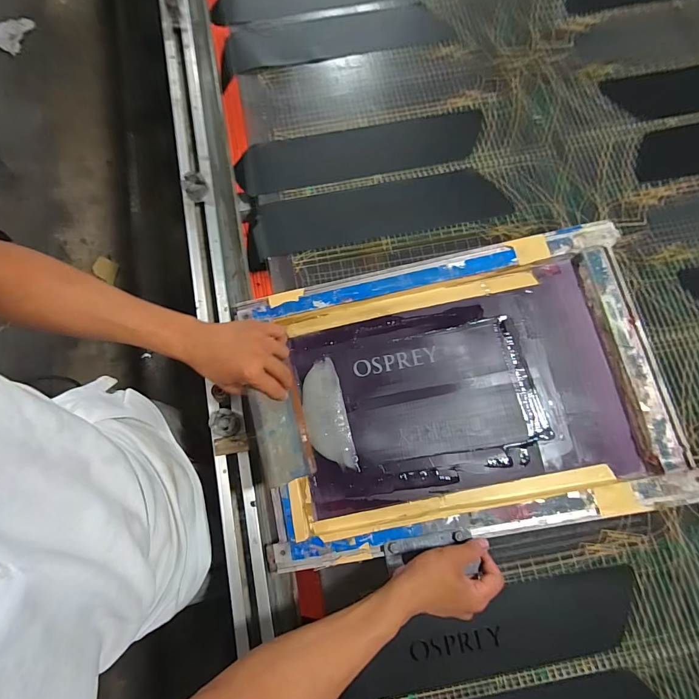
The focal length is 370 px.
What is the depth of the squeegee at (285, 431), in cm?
49.1
